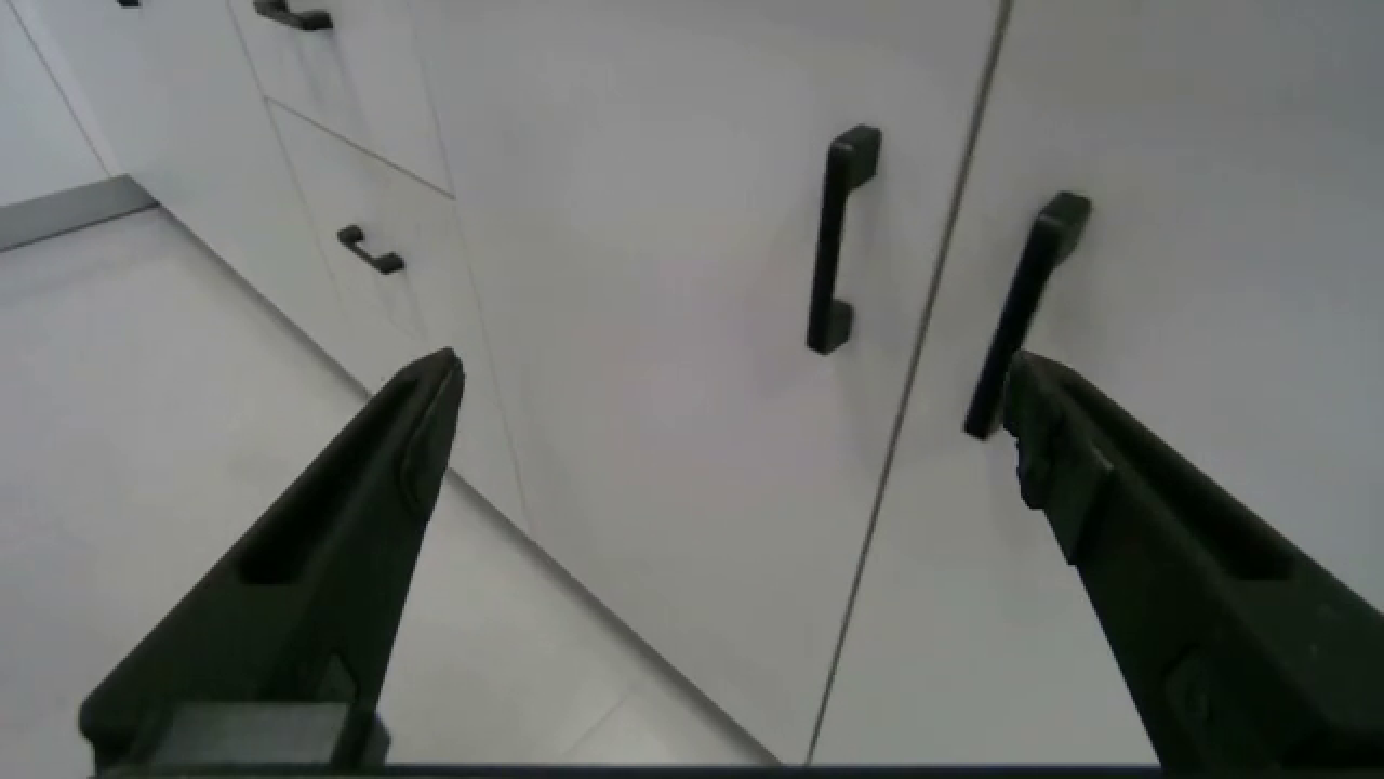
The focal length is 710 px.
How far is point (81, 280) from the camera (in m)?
1.373
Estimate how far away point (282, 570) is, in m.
0.080
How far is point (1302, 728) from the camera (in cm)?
6.1
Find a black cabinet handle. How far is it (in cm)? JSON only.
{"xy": [1060, 223], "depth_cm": 21.3}
